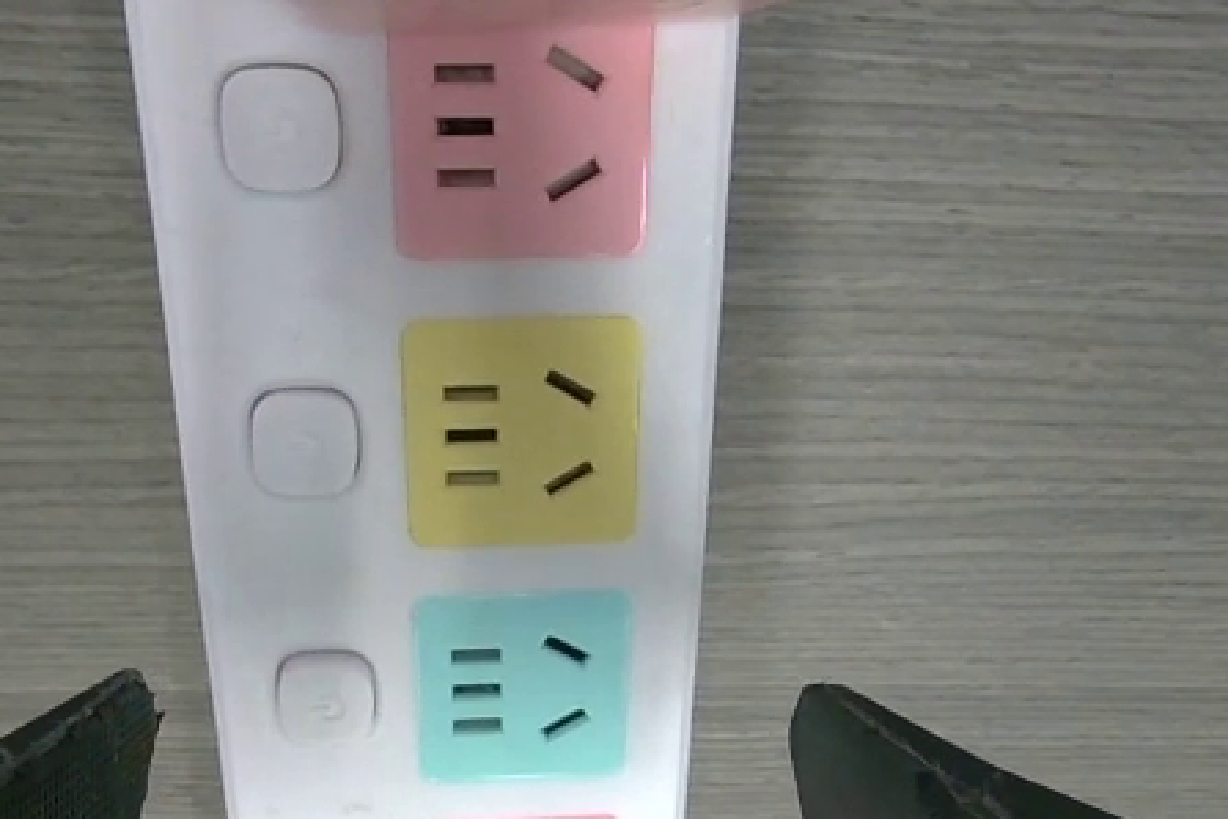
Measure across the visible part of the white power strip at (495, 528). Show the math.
True size ≈ 7.7 cm
Opposite edges: (192, 552), (704, 512)
Size in pixels = √((704 − 192)² + (552 − 512)²) = 514 px
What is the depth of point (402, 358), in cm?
15.0
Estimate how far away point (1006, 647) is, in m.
0.210
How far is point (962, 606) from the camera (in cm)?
20.6
